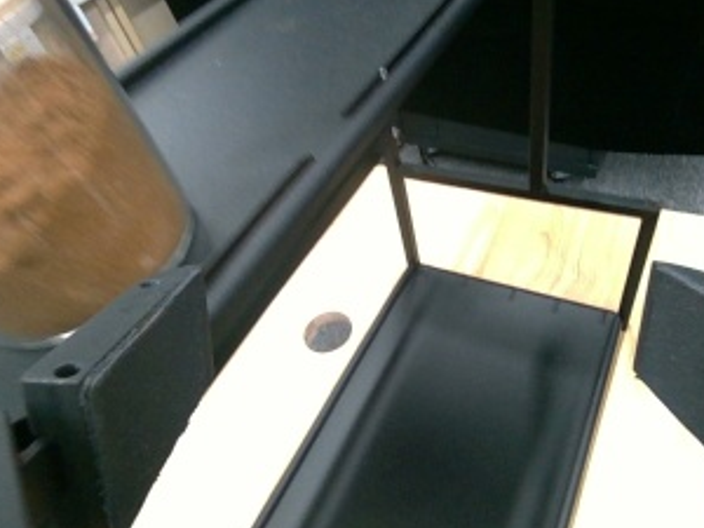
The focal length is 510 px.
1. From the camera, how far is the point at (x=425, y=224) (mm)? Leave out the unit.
517
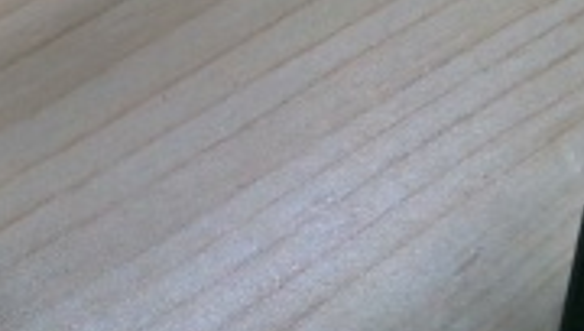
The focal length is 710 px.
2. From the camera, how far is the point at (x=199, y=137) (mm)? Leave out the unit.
150
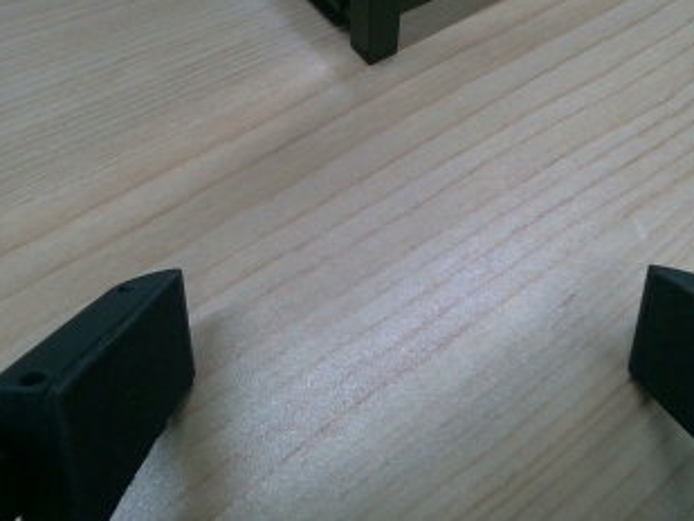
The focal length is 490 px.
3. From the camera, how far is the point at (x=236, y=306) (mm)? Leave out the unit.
139
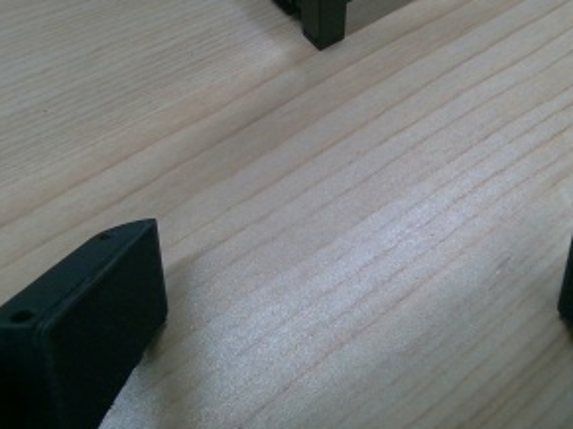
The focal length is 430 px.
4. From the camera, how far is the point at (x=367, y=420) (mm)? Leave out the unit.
87
